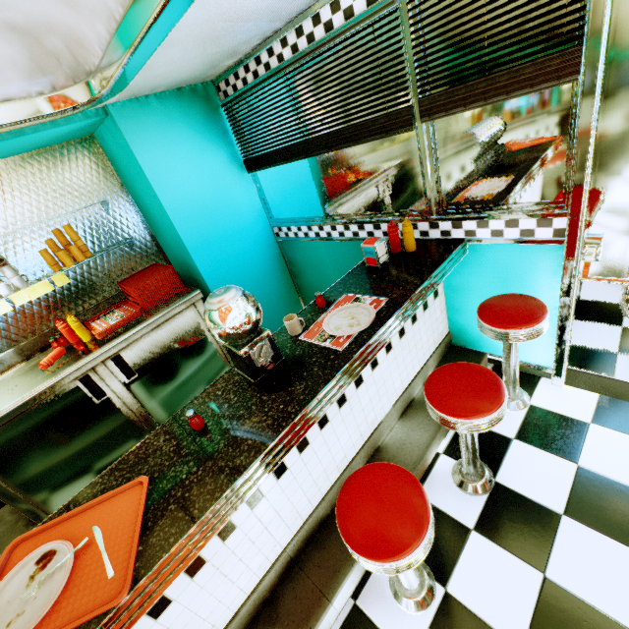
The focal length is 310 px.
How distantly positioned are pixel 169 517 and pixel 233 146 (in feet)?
10.4

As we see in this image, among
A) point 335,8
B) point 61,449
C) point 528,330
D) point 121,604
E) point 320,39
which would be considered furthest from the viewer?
point 61,449

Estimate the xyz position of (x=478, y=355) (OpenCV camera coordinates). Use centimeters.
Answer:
(134, 33, 257)

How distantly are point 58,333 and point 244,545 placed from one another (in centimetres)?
266

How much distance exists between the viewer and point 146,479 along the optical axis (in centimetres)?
126

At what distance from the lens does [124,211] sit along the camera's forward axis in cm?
324

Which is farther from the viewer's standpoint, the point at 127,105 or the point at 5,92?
the point at 127,105

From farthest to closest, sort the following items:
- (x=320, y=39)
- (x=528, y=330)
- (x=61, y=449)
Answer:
(x=61, y=449) > (x=320, y=39) > (x=528, y=330)

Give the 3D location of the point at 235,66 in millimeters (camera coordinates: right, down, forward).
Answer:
(-666, -2090, 2648)

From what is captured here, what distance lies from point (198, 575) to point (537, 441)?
6.79 feet

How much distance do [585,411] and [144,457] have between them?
104 inches

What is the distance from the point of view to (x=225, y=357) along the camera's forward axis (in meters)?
3.37

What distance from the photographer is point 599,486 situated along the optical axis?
1738 millimetres

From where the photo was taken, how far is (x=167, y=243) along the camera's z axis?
331cm

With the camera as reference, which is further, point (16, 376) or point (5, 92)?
point (16, 376)

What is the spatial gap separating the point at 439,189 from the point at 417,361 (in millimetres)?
1234

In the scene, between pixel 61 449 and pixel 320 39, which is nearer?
pixel 320 39

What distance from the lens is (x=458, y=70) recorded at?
1650 millimetres

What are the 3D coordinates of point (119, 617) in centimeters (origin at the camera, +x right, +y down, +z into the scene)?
(-58, 89, 93)

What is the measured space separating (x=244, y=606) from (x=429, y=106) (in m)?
2.84

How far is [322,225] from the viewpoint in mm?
3045

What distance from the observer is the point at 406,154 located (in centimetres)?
216

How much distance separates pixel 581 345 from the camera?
205cm
